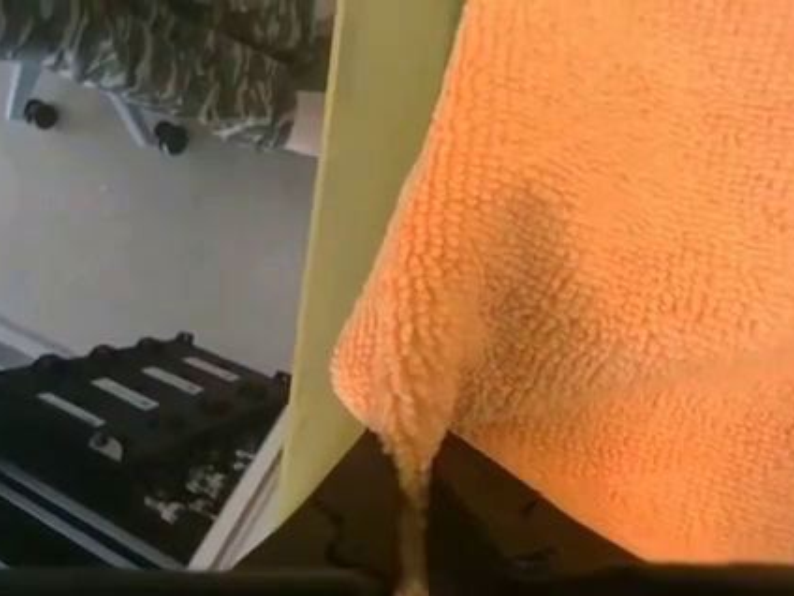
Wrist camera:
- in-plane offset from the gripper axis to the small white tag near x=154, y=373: left by 0.133 m / down by 0.104 m
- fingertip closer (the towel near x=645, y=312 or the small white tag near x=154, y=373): the towel
